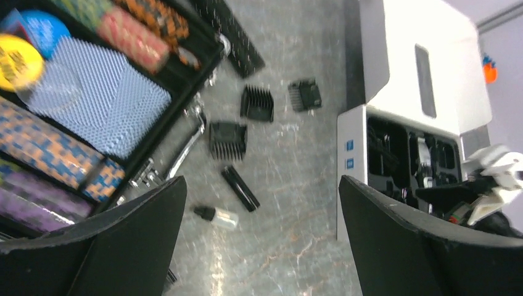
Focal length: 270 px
the small bottle @ (220, 217) depth from viewpoint: 321 millimeters
width of the comb attachment @ (227, 135): 49 millimeters
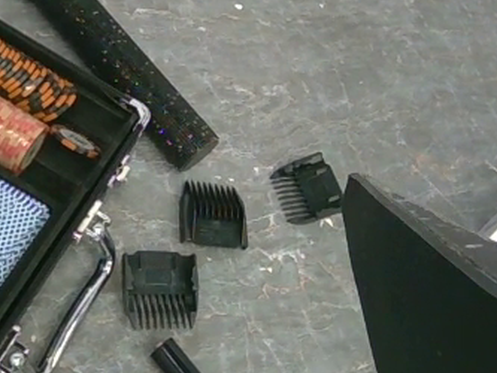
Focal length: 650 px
the comb attachment @ (157, 273) depth from viewpoint: 429 millimeters
